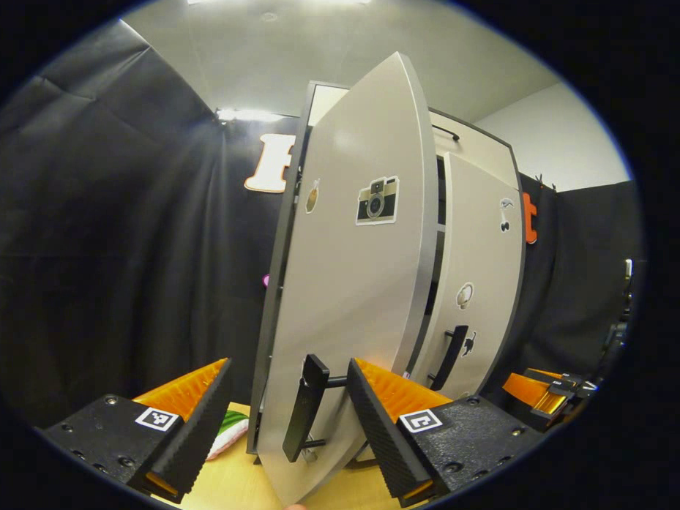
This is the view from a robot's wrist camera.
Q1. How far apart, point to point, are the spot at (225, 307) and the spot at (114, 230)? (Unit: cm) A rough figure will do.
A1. Approximately 45 centimetres.

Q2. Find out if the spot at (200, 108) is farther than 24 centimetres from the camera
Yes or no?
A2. yes

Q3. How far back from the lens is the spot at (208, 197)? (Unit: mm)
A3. 698 millimetres from the camera.

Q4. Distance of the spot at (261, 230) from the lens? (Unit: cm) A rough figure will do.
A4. It's 72 centimetres away.

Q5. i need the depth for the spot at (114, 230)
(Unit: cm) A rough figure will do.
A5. The spot at (114, 230) sits about 35 centimetres away.

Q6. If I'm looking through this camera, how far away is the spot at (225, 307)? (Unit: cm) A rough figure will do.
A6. 68 centimetres or so.

